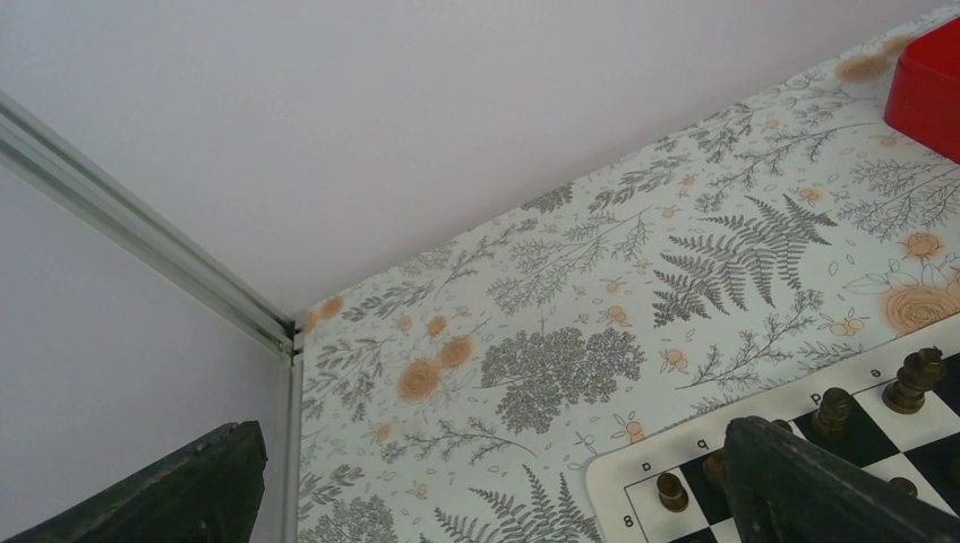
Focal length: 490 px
**Question:** Should the jaws be shifted right to match up with the board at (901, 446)?
1. Yes
2. No
**Answer:** 1

**Question:** Tell me the along-axis distance from the gripper's tips to the board.
1. 135 millimetres
2. 213 millimetres
3. 85 millimetres
**Answer:** 1

**Question:** Estimate the vertical offset, in the gripper's frame, from the end-effector axis to the board.
1. down 131 millimetres
2. up 131 millimetres
**Answer:** 1

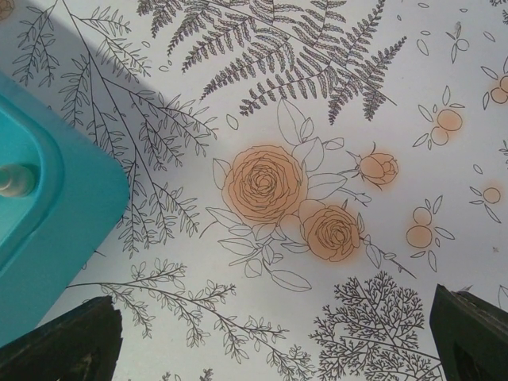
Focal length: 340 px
**Question:** Should the jaws be shifted right to match up with the teal tray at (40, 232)?
1. No
2. Yes
**Answer:** 1

**Question:** Tell me the along-axis distance from the gripper's tips to the teal tray.
1. 52 millimetres
2. 26 millimetres
**Answer:** 2

**Question:** Estimate the vertical offset, in the gripper's frame, from the end-effector axis to the teal tray.
**Answer:** Up 9 millimetres.

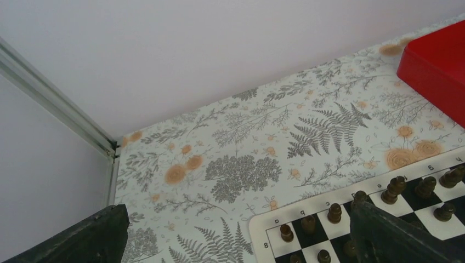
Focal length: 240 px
**Question:** Should the jaws be shifted right to match up with the board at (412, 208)?
1. No
2. Yes
**Answer:** 2

**Question:** Tell me the along-axis distance from the gripper's tips to the board.
1. 160 millimetres
2. 90 millimetres
**Answer:** 1

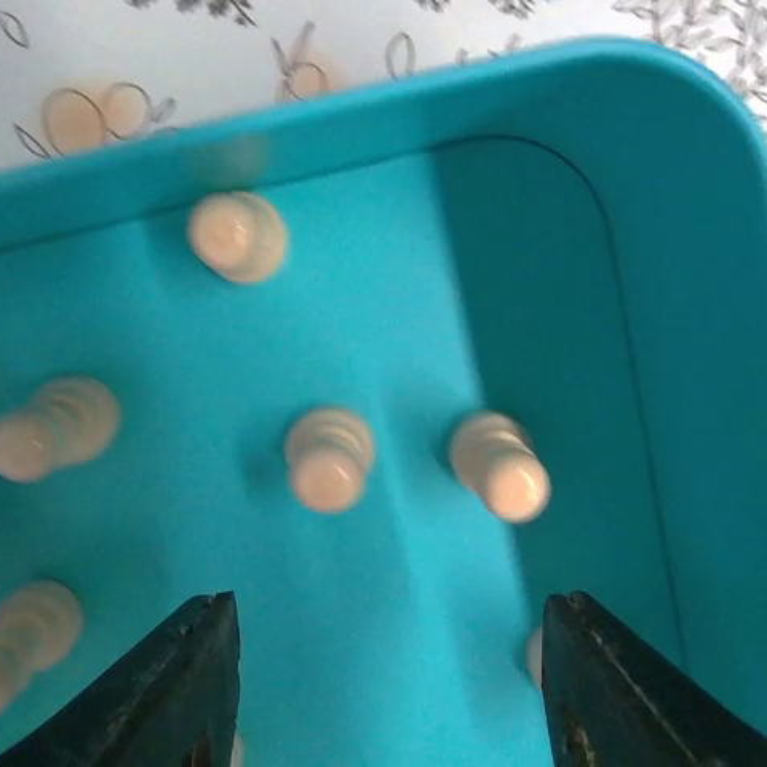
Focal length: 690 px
**Question:** Should the jaws be shifted right to match up with the teal tray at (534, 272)?
1. No
2. Yes
**Answer:** 2

**Question:** Tell me the along-axis distance from the gripper's tips to the teal tray.
1. 57 millimetres
2. 250 millimetres
3. 119 millimetres
**Answer:** 1

